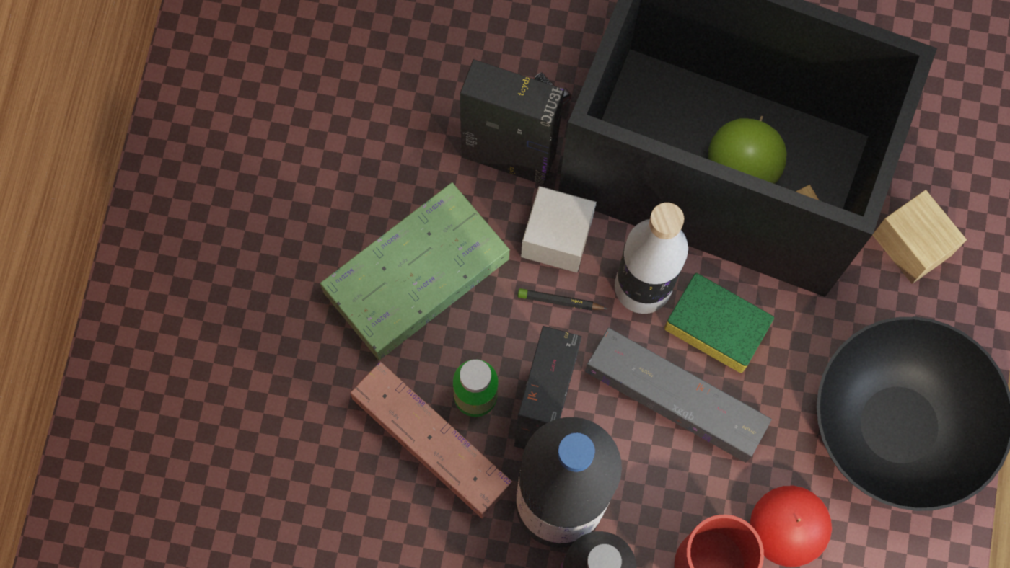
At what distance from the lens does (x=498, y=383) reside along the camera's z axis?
1722mm

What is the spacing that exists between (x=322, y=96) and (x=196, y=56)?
0.145 metres

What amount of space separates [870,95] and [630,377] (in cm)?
37.9

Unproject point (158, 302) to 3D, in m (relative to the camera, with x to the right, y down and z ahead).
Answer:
(-0.360, 0.019, 1.739)

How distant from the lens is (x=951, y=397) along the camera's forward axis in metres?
1.713

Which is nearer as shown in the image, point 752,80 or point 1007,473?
point 752,80

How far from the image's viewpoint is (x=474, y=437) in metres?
1.706

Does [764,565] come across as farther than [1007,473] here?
No

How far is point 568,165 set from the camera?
1.674 metres

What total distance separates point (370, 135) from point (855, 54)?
516 mm

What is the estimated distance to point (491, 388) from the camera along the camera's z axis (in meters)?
1.641

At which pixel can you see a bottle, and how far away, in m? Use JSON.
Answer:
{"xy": [652, 260], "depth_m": 1.590}

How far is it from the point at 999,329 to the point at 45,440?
990 millimetres

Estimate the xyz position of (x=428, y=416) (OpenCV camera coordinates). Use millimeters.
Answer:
(-77, 133, 1675)

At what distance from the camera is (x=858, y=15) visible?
1839mm

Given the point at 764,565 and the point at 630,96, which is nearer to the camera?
the point at 764,565

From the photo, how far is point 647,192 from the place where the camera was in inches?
65.42

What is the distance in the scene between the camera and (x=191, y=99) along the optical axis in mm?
1800
